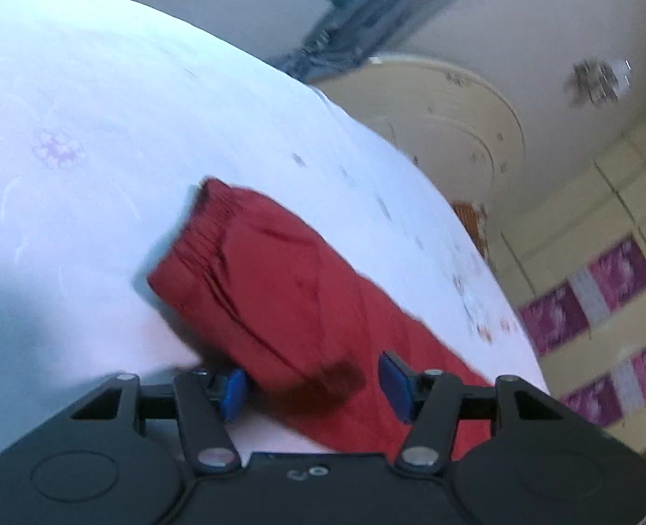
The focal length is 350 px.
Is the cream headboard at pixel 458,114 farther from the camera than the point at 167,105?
Yes
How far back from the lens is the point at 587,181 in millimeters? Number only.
1921
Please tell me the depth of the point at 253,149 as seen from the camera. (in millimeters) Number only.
257
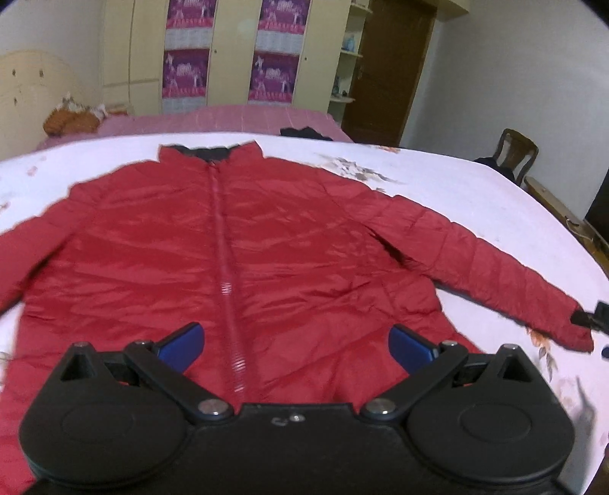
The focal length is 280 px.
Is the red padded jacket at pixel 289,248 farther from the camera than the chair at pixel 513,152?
No
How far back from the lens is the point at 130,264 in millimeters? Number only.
249
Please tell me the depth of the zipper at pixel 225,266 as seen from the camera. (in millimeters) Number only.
276
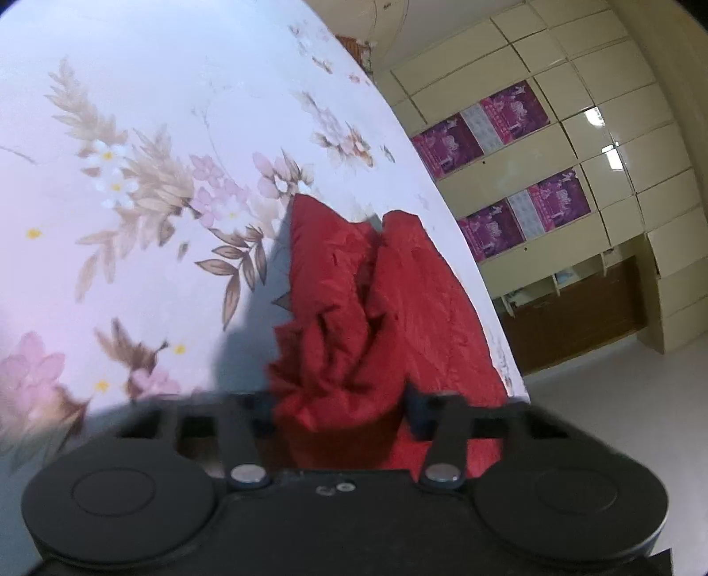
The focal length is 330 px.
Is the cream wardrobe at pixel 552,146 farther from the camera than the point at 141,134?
Yes
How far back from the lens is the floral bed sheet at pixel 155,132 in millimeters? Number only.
143
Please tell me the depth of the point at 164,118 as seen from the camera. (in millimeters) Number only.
151
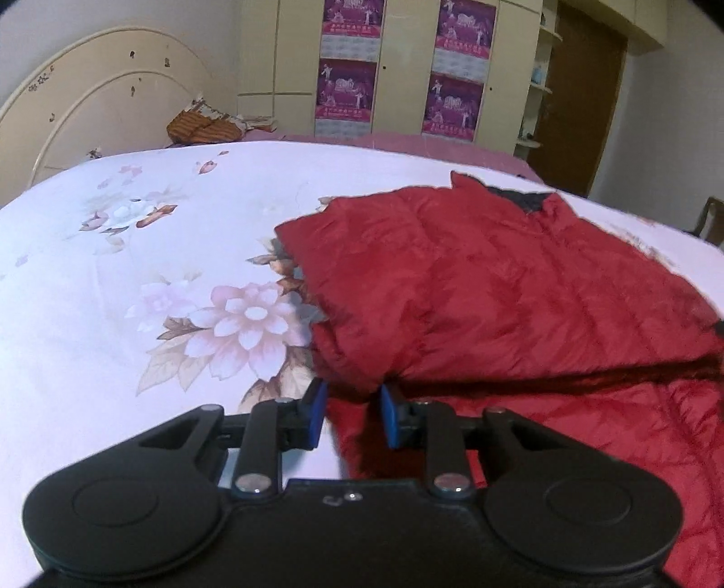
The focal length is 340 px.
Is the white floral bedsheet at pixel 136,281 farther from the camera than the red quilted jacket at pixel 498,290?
Yes
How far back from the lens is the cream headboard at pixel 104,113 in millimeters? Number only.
793
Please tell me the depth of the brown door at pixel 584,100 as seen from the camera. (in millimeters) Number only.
2095
